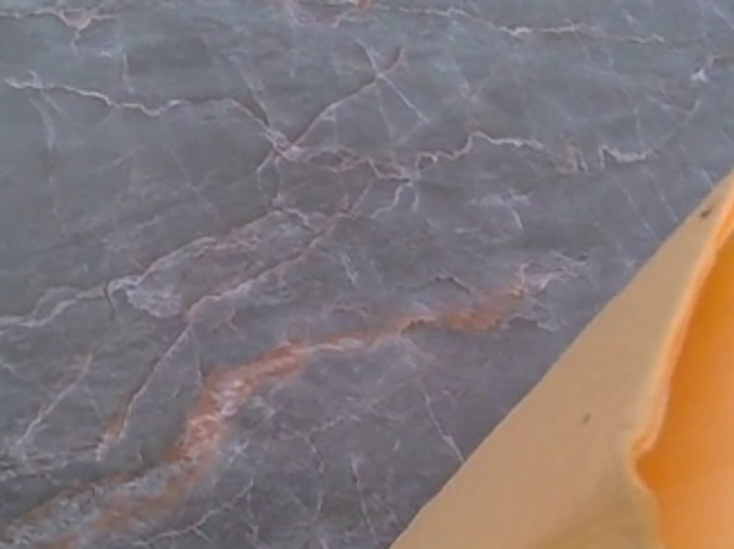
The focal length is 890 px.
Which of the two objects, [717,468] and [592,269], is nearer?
[717,468]

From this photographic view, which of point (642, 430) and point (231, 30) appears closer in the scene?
point (642, 430)

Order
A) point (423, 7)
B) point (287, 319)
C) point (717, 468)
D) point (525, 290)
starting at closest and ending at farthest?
1. point (717, 468)
2. point (287, 319)
3. point (525, 290)
4. point (423, 7)

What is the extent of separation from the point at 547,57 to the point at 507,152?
37 millimetres

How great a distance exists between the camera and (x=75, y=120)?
0.184 metres

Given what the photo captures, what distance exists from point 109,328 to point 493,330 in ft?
0.255

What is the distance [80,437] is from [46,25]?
0.094 m

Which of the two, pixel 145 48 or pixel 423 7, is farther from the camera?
pixel 423 7

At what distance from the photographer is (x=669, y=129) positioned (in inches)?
9.22

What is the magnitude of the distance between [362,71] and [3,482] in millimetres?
123

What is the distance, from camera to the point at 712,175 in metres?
0.230

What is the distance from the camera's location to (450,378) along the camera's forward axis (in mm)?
178

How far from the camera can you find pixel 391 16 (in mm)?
225

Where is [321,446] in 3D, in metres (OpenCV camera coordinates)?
(-0.008, 0.032, 0.162)

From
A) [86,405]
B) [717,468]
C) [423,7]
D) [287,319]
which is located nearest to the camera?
[717,468]

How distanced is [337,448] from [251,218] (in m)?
0.052

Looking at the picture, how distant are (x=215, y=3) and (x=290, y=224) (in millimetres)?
62

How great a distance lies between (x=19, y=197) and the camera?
171mm

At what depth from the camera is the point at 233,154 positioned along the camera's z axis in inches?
7.50

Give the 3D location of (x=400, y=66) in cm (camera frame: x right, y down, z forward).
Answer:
(0.8, -4.9, 21.8)

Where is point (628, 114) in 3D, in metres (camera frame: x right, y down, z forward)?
(0.067, -0.041, 0.233)

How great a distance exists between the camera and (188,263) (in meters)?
0.174

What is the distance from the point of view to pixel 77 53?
0.193m
